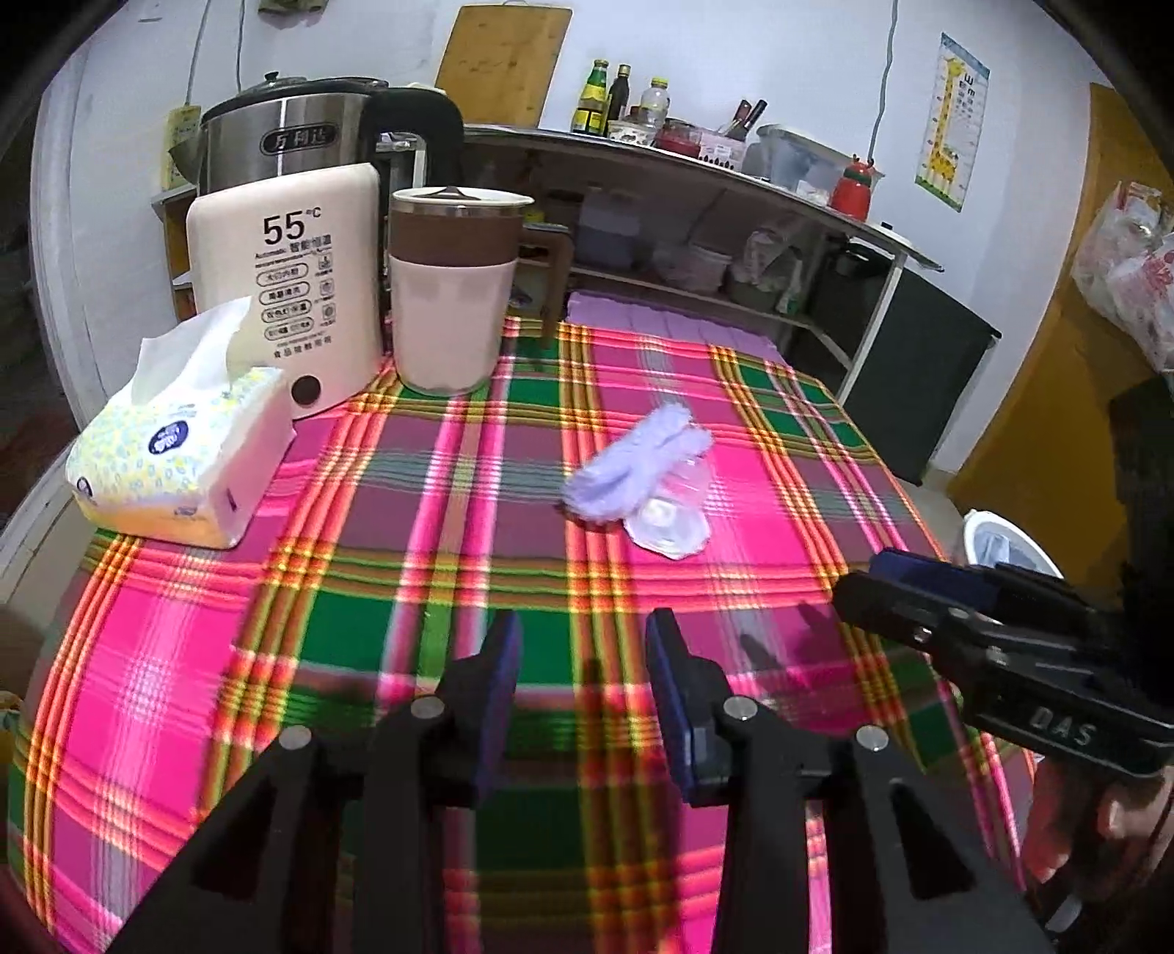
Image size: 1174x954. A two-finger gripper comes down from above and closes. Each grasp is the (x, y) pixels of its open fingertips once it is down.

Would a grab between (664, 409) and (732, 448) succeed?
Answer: No

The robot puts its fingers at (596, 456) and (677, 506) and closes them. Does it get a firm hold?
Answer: Yes

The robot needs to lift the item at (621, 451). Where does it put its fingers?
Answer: [[563, 464], [708, 499]]

